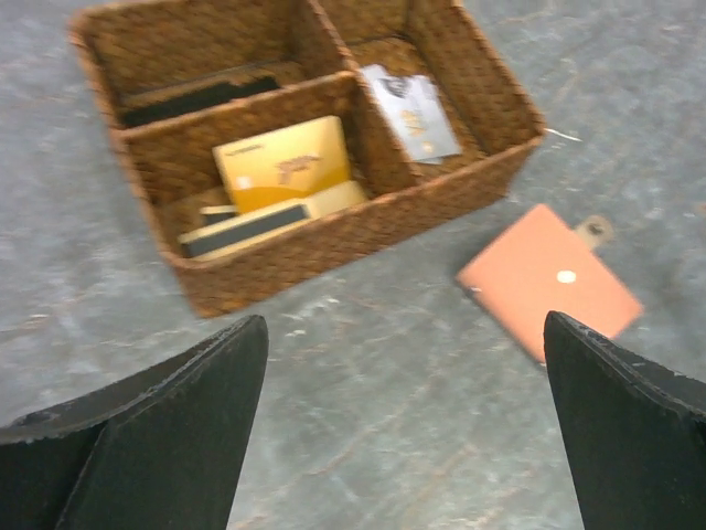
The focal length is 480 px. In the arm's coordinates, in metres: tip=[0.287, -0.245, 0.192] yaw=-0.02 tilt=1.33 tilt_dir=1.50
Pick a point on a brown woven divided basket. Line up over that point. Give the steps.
Brown woven divided basket: pixel (161, 46)
Spot straight below the gripper: (346, 409)
Error right in the image ≈ -0.146 m
Error up in the image ≈ 0.232 m
Image right, in the arm's axes = (cos(yaw), sin(yaw)) = (cos(-0.02), sin(-0.02)) = (1.000, -0.020)
Image up, in the arm's axes = (-sin(yaw), cos(yaw)) = (0.020, 1.000)
Move = error right × image right + error up × image up = -0.146 × (1.000, -0.020) + 0.232 × (0.020, 1.000) = (-0.141, 0.235) m
New position = tip + move = (0.287, -0.245) + (-0.141, 0.235) = (0.146, -0.010) m
Length of the move = √((-0.141)² + 0.235²) = 0.274 m
Lined up before moving (within 0.02 m)? 0.274 ≥ 0.02, so no
